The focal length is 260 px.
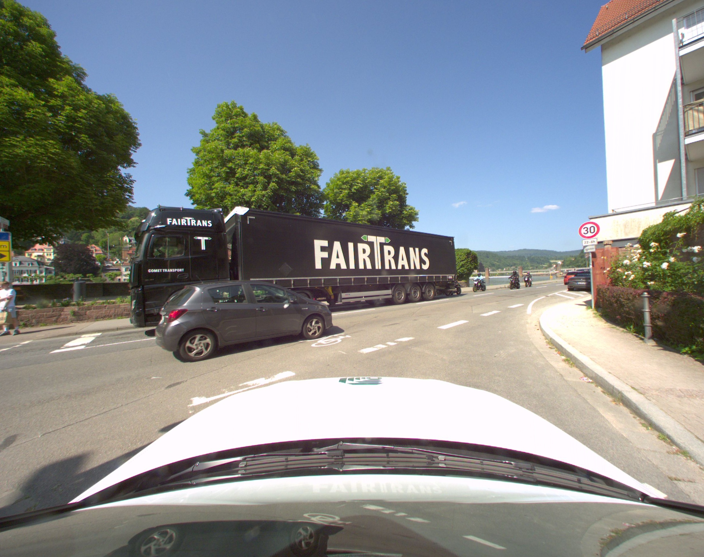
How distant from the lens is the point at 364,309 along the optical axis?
12.2 m

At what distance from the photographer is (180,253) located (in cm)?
828

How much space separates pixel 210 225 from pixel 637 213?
14.1m

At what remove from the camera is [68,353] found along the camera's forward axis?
5849 millimetres

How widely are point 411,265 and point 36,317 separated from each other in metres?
16.2

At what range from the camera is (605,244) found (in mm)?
9159

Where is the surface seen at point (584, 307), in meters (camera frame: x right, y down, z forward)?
(8.56, 1.13, 9.91)

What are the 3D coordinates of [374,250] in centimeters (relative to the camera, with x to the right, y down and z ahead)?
(86, -129, 1295)

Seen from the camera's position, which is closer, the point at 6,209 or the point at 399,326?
the point at 399,326

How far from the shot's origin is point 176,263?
7895mm

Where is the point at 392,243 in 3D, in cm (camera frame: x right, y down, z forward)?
(189, -178, 1412)

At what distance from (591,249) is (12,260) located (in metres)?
21.0

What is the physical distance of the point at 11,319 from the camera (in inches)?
346

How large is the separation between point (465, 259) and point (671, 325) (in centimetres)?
2474

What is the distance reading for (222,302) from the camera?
536 cm

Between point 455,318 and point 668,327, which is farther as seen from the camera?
point 455,318

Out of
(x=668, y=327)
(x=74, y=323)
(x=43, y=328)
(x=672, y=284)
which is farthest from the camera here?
(x=74, y=323)

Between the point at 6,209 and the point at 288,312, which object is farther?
the point at 6,209

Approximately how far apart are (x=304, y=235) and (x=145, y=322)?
6.78 meters

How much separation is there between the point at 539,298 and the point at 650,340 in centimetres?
1075

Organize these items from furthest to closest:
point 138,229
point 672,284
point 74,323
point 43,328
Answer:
1. point 74,323
2. point 43,328
3. point 138,229
4. point 672,284

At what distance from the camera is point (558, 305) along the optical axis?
10.8 metres

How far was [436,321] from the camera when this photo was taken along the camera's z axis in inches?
331
